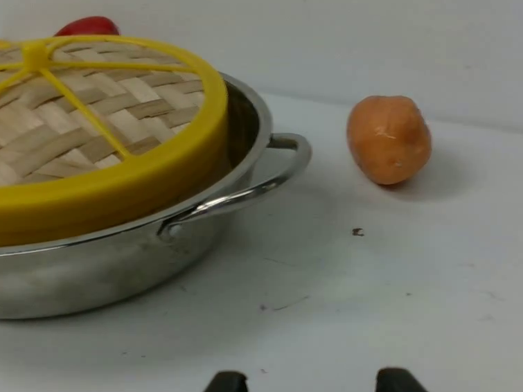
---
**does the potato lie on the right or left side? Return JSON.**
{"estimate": "right"}

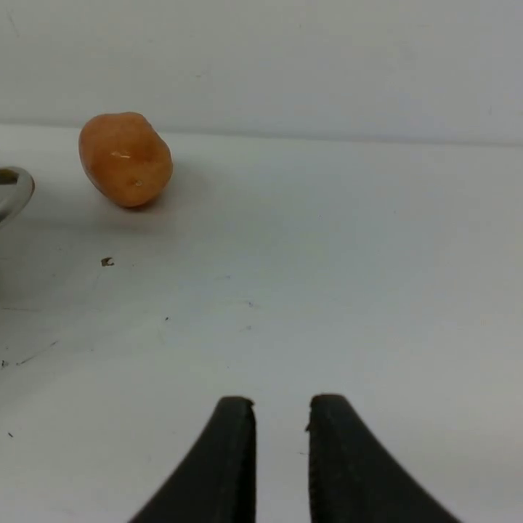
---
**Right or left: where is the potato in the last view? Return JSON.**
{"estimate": "left"}

